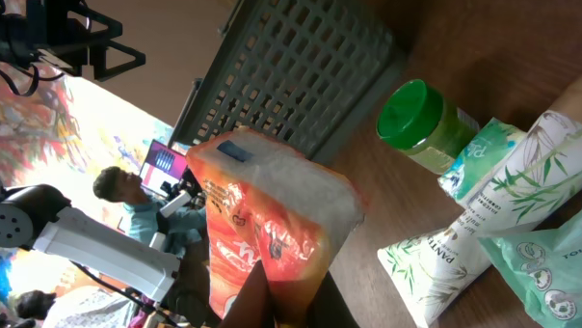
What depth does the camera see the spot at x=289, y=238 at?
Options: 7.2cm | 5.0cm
7.2cm
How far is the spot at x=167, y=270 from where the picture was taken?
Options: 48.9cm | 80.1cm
48.9cm
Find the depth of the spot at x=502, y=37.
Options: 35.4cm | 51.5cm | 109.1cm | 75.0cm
35.4cm
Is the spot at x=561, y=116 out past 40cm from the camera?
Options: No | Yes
No
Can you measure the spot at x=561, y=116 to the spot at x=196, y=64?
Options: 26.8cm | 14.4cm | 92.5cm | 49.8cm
92.5cm
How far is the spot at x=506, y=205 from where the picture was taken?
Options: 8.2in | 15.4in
8.2in
